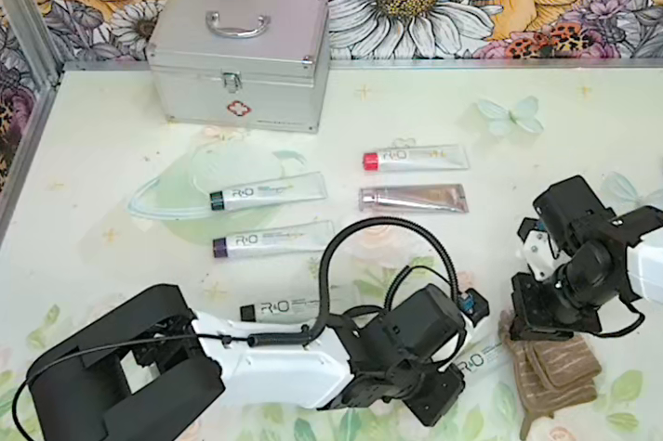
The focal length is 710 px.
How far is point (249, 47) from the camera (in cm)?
105.4
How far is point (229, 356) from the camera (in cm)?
51.1
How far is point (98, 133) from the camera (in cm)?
116.7
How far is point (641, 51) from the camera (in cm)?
127.1
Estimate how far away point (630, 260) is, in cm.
63.4
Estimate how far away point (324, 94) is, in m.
1.197
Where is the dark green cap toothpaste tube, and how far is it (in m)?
(287, 188), 1.057 m
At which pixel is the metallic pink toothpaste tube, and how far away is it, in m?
(443, 197), 1.056 m
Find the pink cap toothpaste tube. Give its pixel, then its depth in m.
(427, 158), 1.092 m
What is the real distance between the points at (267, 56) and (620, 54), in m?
0.654
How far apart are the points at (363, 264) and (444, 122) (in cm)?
29.7
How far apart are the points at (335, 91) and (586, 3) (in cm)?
44.6
